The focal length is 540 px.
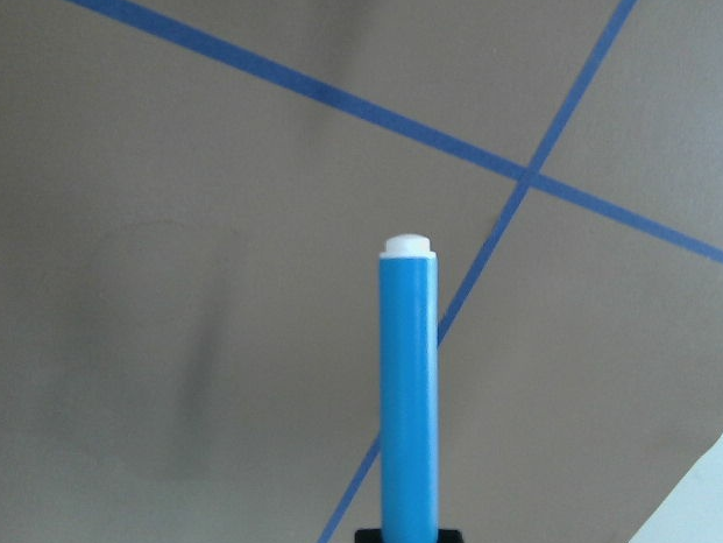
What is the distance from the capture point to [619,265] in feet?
1.343

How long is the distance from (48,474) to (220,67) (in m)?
0.274

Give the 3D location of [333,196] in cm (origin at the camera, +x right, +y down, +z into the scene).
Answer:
(-1.6, -4.4, 31.1)

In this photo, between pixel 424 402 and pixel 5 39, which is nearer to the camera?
pixel 424 402

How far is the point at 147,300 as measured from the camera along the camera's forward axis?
30.7 centimetres

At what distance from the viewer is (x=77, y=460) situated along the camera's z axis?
341 millimetres

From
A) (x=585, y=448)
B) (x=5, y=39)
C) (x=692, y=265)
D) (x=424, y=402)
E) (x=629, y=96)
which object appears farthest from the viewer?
(x=585, y=448)

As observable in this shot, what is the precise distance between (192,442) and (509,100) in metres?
0.298

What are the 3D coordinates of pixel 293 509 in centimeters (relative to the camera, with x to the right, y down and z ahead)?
(-5.3, 18.7, 42.3)

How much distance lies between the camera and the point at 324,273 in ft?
1.097

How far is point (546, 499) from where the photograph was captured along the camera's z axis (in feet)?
1.725

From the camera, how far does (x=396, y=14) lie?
0.274 meters

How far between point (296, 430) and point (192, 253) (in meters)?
0.157

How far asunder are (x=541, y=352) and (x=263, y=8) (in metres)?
0.320

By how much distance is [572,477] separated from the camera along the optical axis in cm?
52.1

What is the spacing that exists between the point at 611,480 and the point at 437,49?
1.549 ft

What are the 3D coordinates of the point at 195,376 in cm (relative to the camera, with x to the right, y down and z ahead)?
(-10.5, 6.7, 34.0)

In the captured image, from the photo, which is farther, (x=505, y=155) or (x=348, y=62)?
(x=505, y=155)

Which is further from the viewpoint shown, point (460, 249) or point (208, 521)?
point (208, 521)

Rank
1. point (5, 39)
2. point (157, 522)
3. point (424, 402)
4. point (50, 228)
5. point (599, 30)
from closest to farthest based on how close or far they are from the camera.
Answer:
point (424, 402), point (5, 39), point (50, 228), point (599, 30), point (157, 522)

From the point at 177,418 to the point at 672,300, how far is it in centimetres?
39.7

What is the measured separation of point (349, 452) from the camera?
41.3 cm

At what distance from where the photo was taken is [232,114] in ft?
0.896
